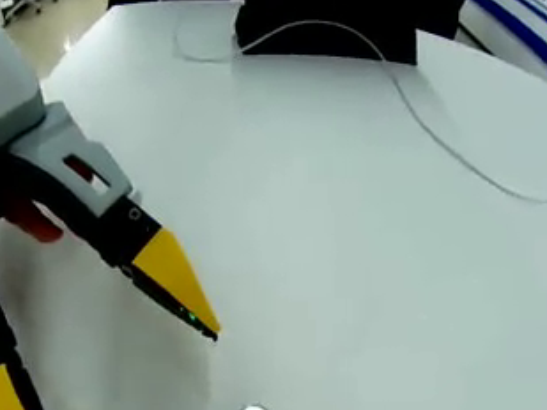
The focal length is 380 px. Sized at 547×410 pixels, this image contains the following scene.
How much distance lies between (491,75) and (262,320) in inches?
21.97

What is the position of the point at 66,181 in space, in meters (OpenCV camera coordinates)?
(-0.085, -0.014, 0.139)

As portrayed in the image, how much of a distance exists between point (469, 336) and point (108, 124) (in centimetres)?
32.1

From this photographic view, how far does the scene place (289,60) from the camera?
0.402m

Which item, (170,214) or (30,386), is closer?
(30,386)

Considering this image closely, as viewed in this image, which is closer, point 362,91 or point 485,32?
point 362,91

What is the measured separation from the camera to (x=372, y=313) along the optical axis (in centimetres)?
20.6

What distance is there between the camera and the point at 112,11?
50.9 cm

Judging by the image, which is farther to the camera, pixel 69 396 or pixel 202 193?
pixel 202 193

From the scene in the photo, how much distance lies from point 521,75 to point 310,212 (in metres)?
0.606

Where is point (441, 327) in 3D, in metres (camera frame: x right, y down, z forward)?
(0.105, 0.071, 0.205)

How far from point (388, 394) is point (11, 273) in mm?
242

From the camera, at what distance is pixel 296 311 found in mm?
202

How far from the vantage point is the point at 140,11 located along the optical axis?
0.502 meters

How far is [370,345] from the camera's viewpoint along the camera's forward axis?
19.3 cm

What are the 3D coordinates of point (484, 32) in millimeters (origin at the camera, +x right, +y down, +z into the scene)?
(1905, -1758, 2857)

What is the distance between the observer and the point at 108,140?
285 mm

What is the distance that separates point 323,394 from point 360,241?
0.105 meters

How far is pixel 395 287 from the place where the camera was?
221 mm

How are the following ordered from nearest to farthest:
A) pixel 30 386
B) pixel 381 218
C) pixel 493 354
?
1. pixel 30 386
2. pixel 493 354
3. pixel 381 218

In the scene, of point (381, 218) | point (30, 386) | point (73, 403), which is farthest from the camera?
point (381, 218)

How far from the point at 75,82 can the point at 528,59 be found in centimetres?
314.4

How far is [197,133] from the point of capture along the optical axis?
29.7 cm
